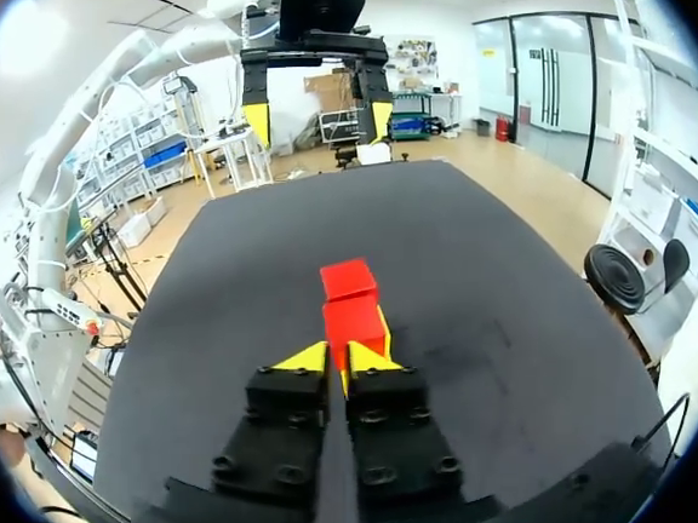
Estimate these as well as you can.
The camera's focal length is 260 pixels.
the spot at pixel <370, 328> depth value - 124mm
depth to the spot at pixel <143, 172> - 3222mm
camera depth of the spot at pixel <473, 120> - 3951mm
